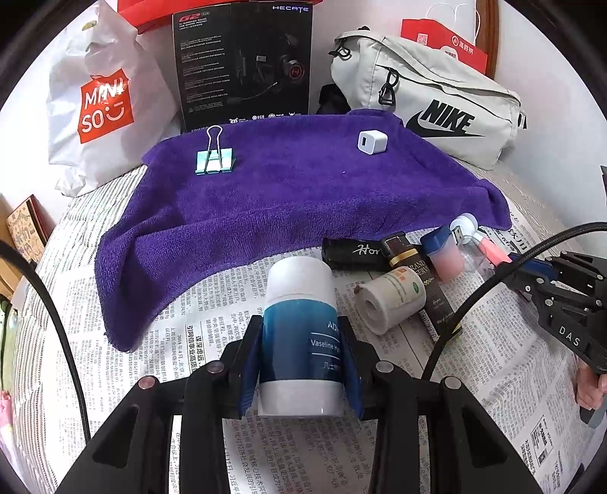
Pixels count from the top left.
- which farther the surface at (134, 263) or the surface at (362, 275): the surface at (362, 275)
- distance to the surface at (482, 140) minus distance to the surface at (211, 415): 209 millimetres
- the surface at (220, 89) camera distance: 268 millimetres
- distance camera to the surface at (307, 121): 274 millimetres
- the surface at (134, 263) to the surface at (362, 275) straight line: 145 millimetres
